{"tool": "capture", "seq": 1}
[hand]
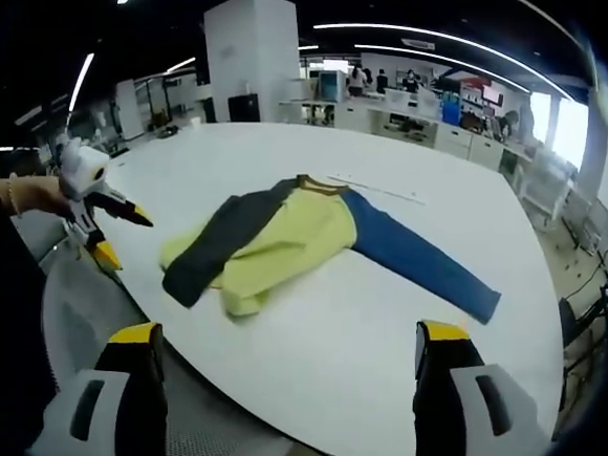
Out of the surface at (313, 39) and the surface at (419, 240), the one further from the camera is the surface at (313, 39).
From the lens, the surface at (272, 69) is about 246.1 cm away.
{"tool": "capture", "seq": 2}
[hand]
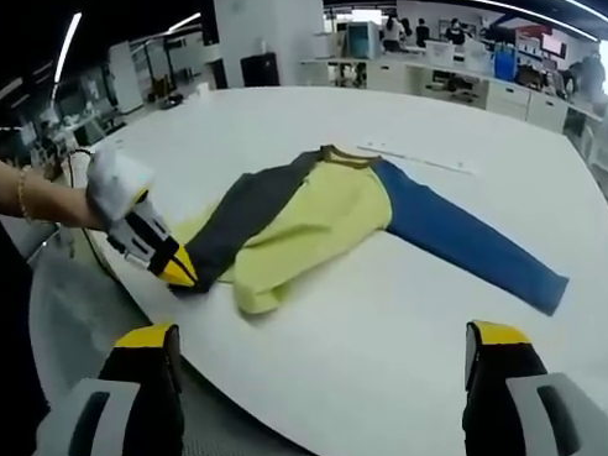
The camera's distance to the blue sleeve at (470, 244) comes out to 33.8 cm.
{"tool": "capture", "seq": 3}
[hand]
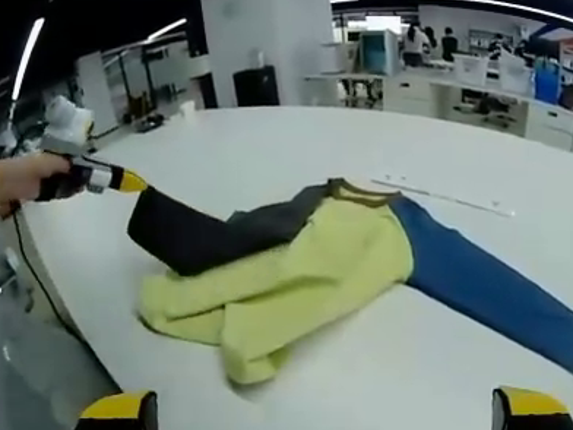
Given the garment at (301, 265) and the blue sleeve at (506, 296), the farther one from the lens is the garment.
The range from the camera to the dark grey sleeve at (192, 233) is 42.7 cm.
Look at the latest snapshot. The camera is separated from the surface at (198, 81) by 364.4 cm.
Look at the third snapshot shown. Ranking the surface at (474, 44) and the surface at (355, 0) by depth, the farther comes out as the surface at (355, 0).
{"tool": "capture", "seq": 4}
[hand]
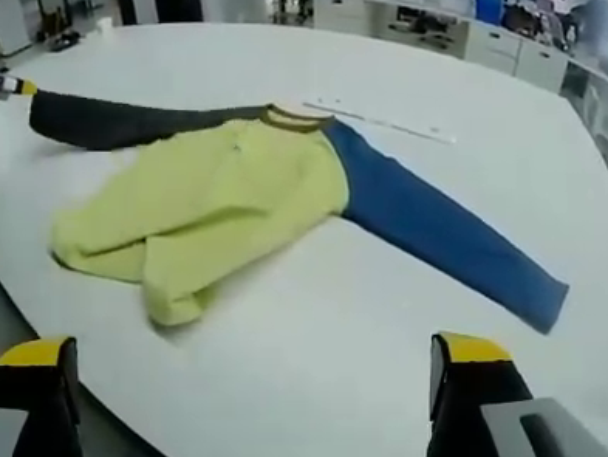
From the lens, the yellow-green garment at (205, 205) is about 39.3 cm away.
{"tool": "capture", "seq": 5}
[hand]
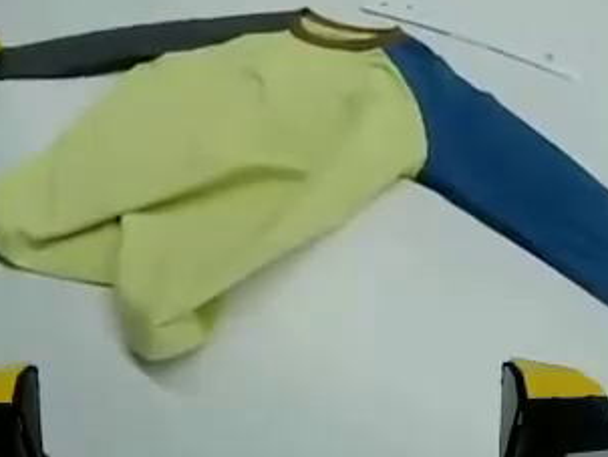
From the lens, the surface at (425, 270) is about 28.2 cm away.
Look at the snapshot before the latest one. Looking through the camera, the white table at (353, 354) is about 27.6 cm away.
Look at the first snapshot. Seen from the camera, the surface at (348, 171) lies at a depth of 67.5 cm.
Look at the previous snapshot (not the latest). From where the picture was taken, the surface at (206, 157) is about 46.0 cm away.
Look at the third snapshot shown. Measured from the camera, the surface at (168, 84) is 569.8 cm away.
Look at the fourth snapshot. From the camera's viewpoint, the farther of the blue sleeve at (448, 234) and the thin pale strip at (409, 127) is the thin pale strip.
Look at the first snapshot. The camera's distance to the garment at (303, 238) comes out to 41.8 cm.
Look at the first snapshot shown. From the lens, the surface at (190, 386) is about 21.0 cm away.
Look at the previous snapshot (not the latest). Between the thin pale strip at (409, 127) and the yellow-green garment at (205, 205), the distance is 37.8 cm.
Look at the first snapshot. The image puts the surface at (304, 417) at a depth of 18.2 cm.
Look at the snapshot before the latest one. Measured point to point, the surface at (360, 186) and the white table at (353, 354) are 22.5 cm apart.
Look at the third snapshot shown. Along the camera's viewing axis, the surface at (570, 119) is 139.4 cm out.
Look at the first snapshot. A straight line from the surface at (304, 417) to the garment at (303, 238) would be 30.5 cm long.
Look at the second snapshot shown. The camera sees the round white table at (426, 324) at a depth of 26.5 cm.
